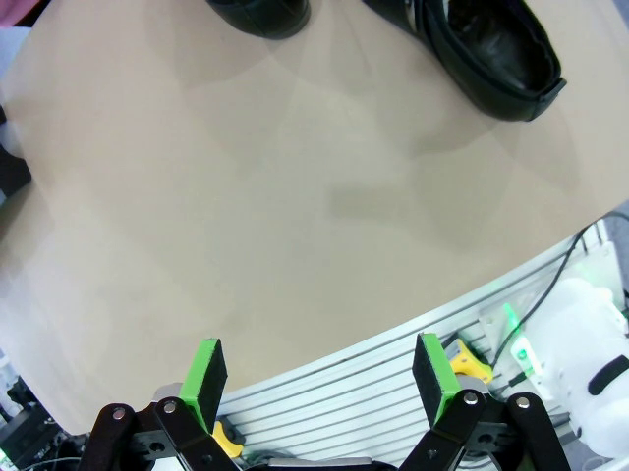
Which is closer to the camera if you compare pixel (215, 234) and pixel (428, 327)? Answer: Pixel (215, 234)
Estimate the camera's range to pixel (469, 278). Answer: ~328 mm
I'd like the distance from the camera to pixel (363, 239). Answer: ~337 mm
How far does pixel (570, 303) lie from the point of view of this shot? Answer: ~387 mm
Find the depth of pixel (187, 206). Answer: ~360 mm
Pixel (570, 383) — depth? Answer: ~310 mm
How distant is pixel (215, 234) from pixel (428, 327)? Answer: ~332 mm
